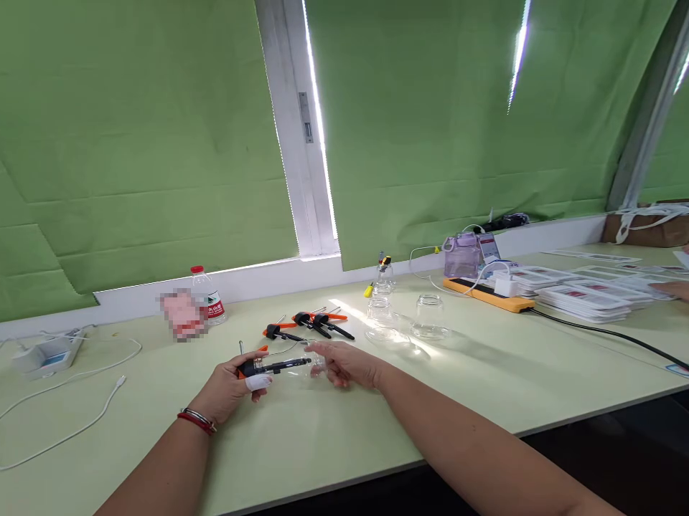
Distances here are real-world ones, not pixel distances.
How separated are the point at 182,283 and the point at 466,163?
3.686 feet

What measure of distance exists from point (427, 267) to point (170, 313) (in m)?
0.901

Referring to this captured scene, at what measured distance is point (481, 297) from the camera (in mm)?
697

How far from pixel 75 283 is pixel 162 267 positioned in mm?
262

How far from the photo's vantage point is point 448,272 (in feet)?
3.024

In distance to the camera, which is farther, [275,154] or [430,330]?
[275,154]

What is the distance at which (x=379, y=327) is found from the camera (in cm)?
57.5

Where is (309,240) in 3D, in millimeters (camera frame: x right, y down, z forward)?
(-134, -89, 858)

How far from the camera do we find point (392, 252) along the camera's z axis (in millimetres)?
910

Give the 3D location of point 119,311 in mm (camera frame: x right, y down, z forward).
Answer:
(-667, 217, 557)

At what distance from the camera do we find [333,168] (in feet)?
2.395

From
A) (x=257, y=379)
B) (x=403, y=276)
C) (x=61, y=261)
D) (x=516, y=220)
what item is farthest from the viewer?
(x=516, y=220)

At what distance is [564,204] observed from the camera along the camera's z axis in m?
1.303

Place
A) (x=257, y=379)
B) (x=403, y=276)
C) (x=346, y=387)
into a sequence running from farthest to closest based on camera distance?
(x=403, y=276) > (x=346, y=387) > (x=257, y=379)

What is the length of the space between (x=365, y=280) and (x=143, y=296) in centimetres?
72.8

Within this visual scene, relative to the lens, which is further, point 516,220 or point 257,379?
point 516,220

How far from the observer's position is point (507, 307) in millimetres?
645

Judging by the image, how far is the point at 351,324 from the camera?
1.925ft

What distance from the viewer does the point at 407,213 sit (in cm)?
91.4

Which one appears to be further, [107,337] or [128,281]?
[128,281]

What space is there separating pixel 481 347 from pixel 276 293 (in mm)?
583

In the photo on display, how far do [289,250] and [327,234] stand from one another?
180 mm

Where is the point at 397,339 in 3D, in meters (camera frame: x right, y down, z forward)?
(0.108, 0.231, 0.531)
